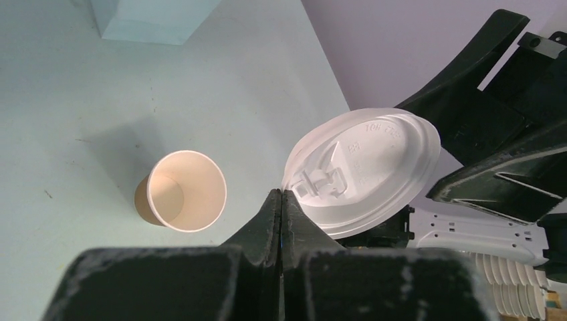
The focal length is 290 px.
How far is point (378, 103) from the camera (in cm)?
77.6
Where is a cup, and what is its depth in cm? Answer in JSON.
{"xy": [180, 196], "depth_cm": 38.7}
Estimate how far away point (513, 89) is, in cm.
20.2
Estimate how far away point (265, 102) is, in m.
0.541
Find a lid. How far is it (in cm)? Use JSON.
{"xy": [361, 163], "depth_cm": 16.2}
